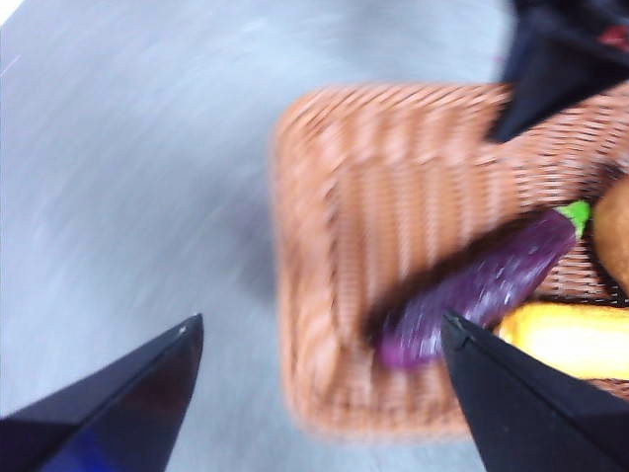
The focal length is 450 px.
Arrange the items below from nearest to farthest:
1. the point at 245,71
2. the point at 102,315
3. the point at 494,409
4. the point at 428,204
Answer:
the point at 494,409
the point at 428,204
the point at 102,315
the point at 245,71

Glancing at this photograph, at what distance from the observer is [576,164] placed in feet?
1.07

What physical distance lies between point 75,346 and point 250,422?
0.46m

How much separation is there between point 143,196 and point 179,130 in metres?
0.08

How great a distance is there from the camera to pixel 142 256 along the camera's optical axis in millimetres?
464

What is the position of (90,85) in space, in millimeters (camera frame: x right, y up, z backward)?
(-257, 173, -522)

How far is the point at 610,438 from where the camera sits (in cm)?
6.3

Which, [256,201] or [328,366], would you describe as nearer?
[328,366]

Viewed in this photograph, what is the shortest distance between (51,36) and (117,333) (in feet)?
1.22

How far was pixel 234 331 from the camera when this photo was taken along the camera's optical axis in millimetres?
427

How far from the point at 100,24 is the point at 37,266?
292mm

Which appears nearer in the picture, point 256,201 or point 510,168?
point 510,168

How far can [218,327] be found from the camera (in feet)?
1.42

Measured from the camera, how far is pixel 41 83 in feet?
1.74

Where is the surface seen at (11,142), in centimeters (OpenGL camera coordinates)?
(-34.4, 10.6, -51.8)

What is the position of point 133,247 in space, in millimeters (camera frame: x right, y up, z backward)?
(-186, -12, -468)

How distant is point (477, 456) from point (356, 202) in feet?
0.89

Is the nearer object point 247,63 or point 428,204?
point 428,204

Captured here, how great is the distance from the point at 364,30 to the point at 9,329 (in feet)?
1.59

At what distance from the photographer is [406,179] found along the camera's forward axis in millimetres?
323

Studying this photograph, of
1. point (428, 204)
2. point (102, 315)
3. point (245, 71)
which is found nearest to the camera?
point (428, 204)

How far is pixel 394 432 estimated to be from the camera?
54 mm

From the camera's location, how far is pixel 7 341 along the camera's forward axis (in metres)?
0.46
